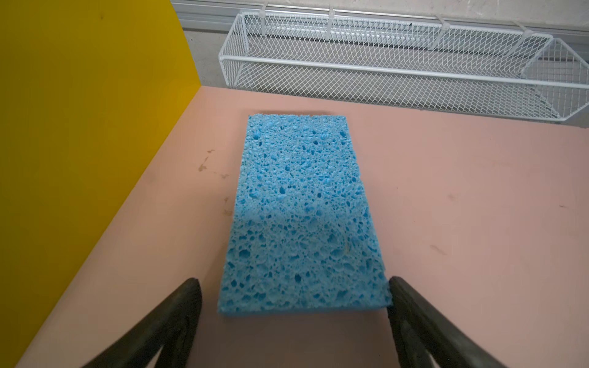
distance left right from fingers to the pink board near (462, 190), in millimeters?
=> right by 116 millimeters
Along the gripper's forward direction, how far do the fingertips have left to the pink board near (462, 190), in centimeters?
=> 5.7 centimeters
